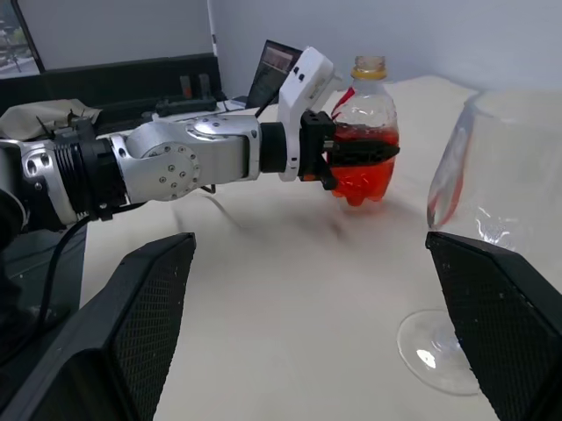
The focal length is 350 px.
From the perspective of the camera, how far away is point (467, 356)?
0.084 meters

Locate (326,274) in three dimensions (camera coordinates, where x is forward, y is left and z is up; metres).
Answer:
(0.306, -0.044, -0.057)

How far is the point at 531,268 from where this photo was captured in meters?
0.072

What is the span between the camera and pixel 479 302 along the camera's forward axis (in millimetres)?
78

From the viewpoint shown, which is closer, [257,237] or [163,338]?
[163,338]

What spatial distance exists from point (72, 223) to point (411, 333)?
27.4 cm

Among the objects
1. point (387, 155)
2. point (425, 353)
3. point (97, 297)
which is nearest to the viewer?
point (97, 297)

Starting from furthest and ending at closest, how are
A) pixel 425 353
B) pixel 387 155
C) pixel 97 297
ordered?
pixel 387 155
pixel 425 353
pixel 97 297

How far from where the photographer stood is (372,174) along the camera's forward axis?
346mm

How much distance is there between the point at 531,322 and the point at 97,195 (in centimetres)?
28.2

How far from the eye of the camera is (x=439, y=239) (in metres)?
0.099

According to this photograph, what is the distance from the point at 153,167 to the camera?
273 millimetres

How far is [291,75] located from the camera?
0.305 meters

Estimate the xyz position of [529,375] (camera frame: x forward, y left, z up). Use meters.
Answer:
(0.063, -0.046, -0.030)

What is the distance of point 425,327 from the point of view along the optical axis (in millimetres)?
255

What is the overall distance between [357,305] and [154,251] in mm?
227

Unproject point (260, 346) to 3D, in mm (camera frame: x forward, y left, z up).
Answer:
(250, 12, -98)

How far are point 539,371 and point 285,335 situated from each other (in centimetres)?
20.9

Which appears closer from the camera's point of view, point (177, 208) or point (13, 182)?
point (13, 182)

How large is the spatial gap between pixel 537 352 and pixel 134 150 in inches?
10.80

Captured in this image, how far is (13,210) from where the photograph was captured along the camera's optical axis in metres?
0.238

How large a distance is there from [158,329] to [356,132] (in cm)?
28.4
